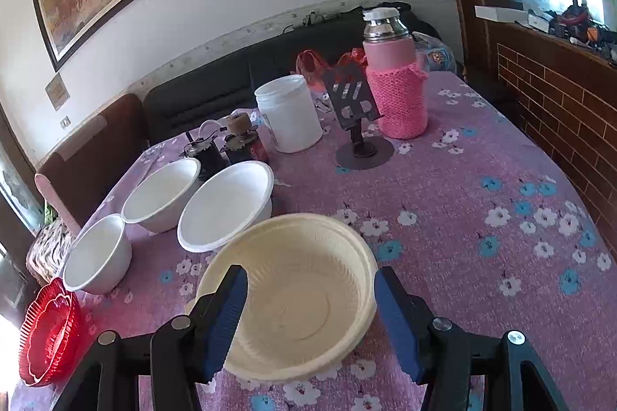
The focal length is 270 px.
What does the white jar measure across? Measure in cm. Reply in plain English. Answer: Something like 7.9 centimeters.
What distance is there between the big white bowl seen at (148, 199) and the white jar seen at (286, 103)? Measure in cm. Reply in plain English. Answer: approx 27.8 centimeters
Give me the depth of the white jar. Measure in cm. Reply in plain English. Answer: The depth is 37.2 centimeters.
